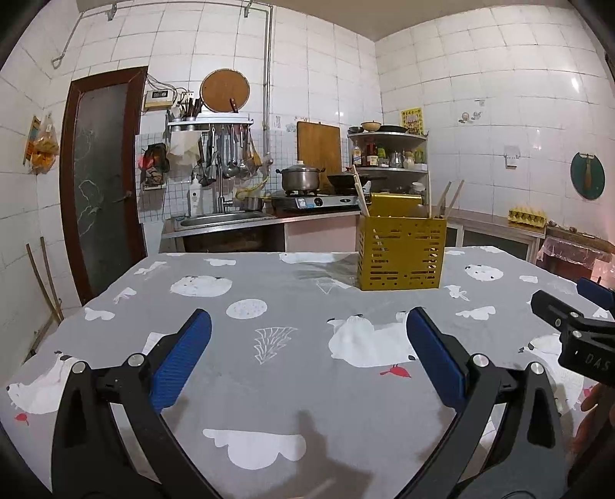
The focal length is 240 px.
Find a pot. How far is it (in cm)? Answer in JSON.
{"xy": [300, 178], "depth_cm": 142.7}
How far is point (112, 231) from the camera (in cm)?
120.8
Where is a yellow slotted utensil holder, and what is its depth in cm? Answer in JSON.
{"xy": [402, 254], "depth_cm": 38.1}
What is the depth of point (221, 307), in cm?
33.7
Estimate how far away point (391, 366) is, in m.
0.215
